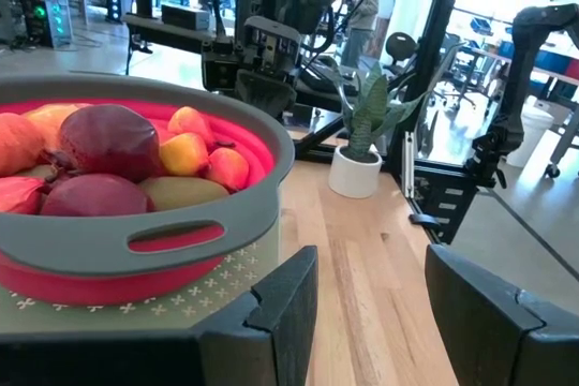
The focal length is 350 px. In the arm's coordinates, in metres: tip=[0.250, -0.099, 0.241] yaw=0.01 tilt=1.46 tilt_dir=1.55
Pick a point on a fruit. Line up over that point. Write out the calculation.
Fruit: at (110, 161)
Spot straight below the gripper: below the picture
Offset right in the picture ≈ -0.127 m
Offset up in the picture ≈ 0.081 m
Picture right, in the arm's axes = (cos(yaw), sin(yaw)) = (cos(0.01), sin(0.01)) = (1.000, 0.010)
Picture up, in the arm's axes = (-sin(yaw), cos(yaw)) = (-0.010, 1.000)
Move = offset right × picture right + offset up × picture up = -0.127 × (1.000, 0.010) + 0.081 × (-0.010, 1.000) = (-0.128, 0.080) m
New position = tip + move = (0.250, -0.099) + (-0.128, 0.080) = (0.122, -0.019) m
Length of the move = √((-0.128)² + 0.080²) = 0.151 m
Lined up before the move (within 0.02 m)? 0.151 ≥ 0.02, so no
